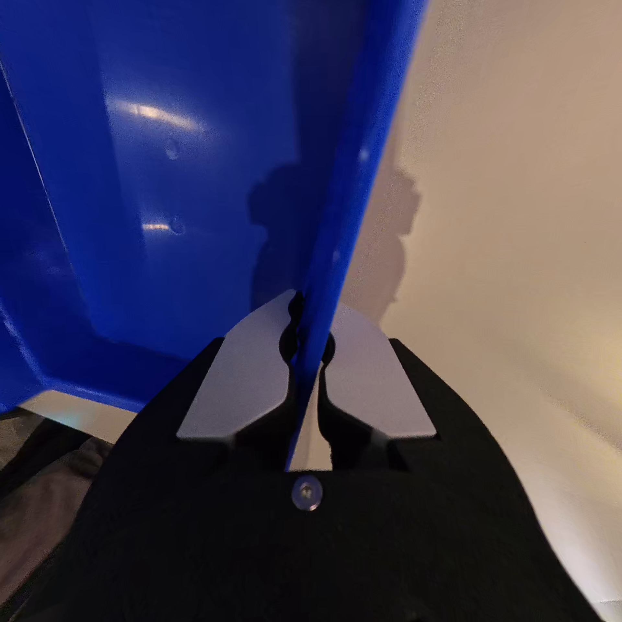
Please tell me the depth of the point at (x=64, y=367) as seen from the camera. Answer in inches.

8 inches

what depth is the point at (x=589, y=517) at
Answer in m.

0.27 metres

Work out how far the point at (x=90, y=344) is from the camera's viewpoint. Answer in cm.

22 centimetres

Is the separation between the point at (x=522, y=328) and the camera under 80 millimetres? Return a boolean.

false

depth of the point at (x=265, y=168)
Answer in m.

0.14 metres

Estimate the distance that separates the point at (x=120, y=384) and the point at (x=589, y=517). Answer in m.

0.47 metres

